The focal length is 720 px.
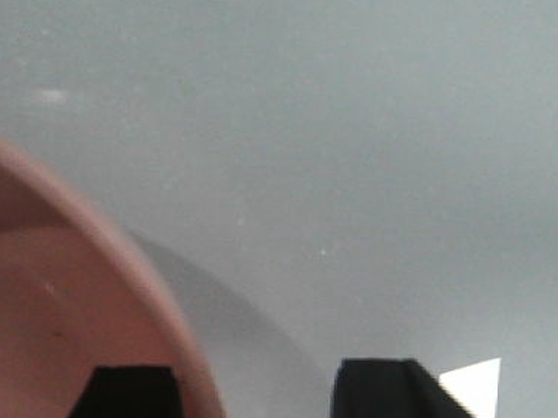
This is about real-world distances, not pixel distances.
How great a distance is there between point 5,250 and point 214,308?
1.77 inches

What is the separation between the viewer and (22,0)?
14.5 centimetres

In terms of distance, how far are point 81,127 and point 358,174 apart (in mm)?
58

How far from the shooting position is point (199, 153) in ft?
0.488

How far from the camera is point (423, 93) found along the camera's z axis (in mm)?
147

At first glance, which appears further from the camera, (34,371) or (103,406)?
(34,371)

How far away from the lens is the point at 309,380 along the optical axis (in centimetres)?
15.5

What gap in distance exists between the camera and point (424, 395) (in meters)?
0.095

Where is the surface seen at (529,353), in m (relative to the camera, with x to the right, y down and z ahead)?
(0.052, 0.030, 0.153)

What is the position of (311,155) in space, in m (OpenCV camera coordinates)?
(0.007, -0.011, 0.148)

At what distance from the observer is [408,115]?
14.8 centimetres

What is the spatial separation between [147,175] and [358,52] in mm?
49

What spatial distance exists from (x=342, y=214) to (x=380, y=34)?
0.036 meters

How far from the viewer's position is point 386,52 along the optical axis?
0.477 feet

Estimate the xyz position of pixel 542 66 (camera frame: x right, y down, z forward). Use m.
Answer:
(0.052, -0.028, 0.147)

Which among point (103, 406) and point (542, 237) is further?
point (542, 237)

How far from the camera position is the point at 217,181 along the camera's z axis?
0.491ft

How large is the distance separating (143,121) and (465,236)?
7.0cm

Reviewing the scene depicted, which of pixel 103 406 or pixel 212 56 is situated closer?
pixel 103 406

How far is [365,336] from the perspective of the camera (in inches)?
6.05

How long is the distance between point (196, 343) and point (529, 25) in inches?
3.65
